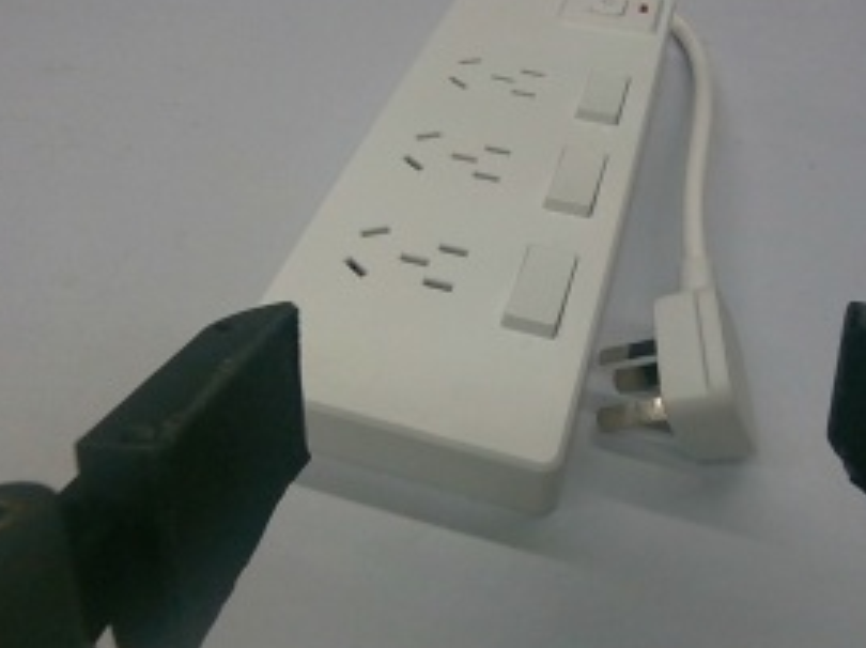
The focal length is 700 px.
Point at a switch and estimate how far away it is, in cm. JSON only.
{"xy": [534, 309], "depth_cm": 17.7}
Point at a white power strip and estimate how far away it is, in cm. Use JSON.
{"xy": [450, 267], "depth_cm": 18.9}
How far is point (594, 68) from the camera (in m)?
0.247
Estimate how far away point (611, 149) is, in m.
0.221
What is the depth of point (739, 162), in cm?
25.7
